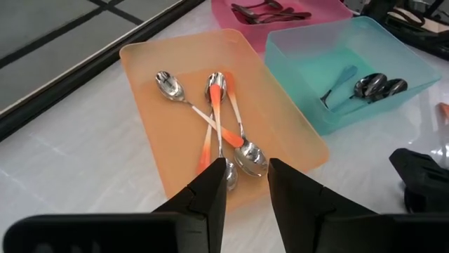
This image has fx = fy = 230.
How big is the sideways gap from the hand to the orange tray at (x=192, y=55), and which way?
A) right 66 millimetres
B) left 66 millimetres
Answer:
B
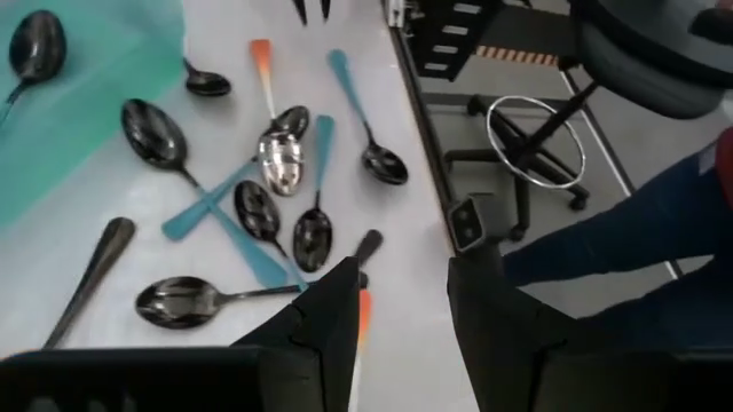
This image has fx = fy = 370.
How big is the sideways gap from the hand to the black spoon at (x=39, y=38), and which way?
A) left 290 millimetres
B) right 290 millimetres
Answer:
A
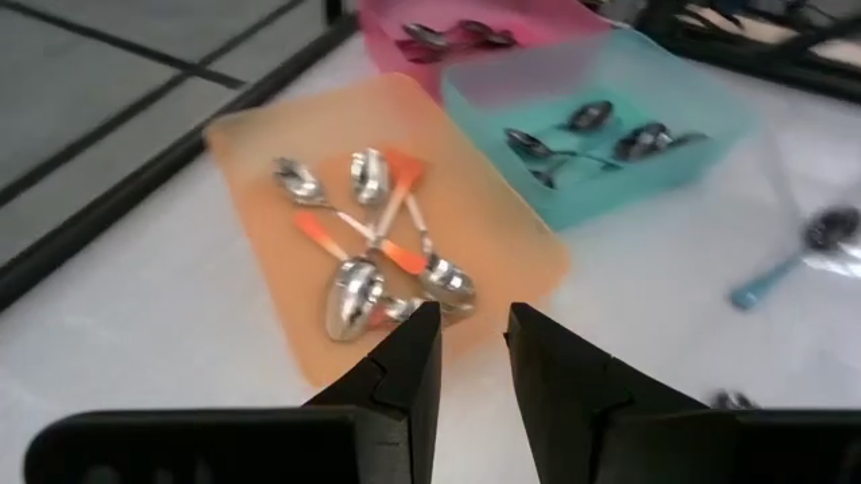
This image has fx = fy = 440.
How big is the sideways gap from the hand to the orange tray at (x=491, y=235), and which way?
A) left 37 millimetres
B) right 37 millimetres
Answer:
B
